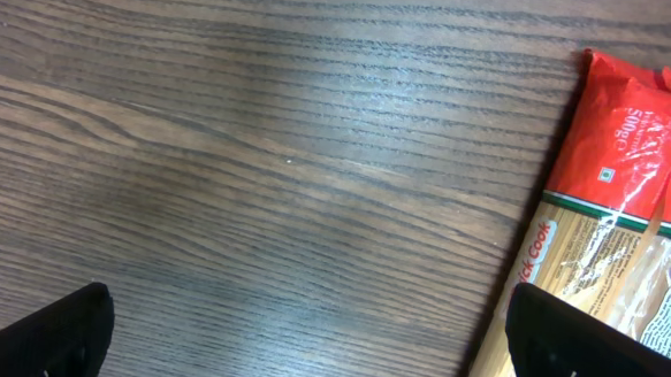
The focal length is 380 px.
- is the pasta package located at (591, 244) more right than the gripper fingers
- Yes.
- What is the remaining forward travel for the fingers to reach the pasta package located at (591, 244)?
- About 6.5 cm.
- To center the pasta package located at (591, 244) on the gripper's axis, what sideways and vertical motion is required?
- Right 12.9 cm, down 3.0 cm.
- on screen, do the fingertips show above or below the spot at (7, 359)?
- Above.
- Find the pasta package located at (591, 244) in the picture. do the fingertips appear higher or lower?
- Lower.
